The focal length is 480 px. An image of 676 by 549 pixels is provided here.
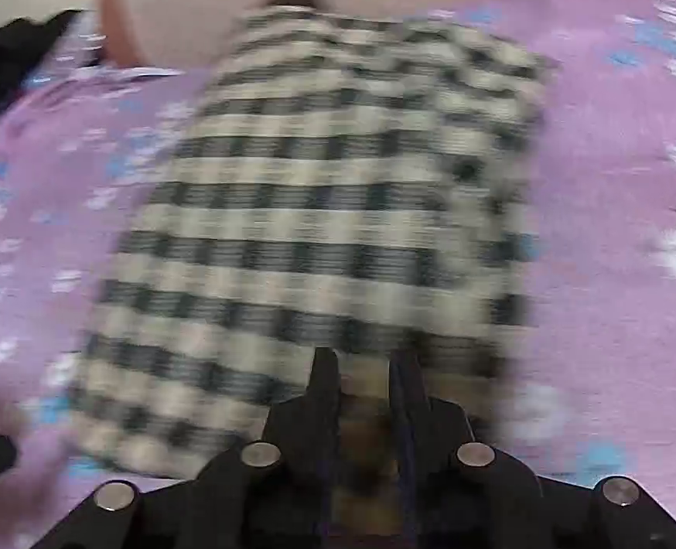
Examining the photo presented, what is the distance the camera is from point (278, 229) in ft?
0.68

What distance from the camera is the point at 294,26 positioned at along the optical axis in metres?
0.29

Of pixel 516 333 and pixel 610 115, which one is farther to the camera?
pixel 610 115

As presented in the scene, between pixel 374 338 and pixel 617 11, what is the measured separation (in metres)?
0.39

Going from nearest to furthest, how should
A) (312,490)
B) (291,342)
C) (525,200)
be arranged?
1. (312,490)
2. (291,342)
3. (525,200)

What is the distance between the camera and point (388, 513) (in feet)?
0.45

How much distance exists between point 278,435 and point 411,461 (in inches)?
1.03

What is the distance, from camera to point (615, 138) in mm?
243

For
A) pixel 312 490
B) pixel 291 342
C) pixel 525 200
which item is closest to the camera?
pixel 312 490

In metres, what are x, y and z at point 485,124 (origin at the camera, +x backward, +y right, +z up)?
(-0.208, 0.069, 0.070)

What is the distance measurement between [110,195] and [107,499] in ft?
1.29

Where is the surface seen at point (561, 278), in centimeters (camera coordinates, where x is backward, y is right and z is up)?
(-20.6, 10.4, -0.3)

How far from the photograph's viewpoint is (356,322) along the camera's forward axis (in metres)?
0.17

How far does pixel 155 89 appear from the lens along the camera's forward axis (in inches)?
21.44

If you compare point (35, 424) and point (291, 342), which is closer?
point (291, 342)

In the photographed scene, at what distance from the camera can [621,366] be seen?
17.0cm

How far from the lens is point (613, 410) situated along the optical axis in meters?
0.16

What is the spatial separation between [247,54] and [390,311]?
0.692ft

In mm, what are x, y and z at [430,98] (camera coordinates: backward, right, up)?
(-221, 45, 86)

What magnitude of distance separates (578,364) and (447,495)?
13.3 centimetres

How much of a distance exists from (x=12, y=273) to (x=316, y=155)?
0.35 meters

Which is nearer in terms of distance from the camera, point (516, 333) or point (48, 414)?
point (516, 333)

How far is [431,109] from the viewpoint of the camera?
21.6 cm
